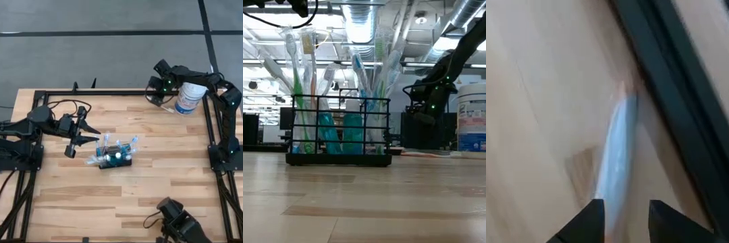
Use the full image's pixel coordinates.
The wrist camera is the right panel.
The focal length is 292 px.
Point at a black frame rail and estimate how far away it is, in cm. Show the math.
Position in the image: (689, 116)
Edge pixels: (677, 147), (727, 123)
Span in pixels = √((727 − 677)² + (147 − 123)²) = 55 px
True span ≈ 2.1 cm
Distance = focal length × true span / span in pixels = 292 × 2.1 / 55 = 11.1 cm
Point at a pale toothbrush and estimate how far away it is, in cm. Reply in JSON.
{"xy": [617, 156], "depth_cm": 12.6}
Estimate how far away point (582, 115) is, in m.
0.13
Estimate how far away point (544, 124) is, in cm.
13.5
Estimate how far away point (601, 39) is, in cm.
13.3
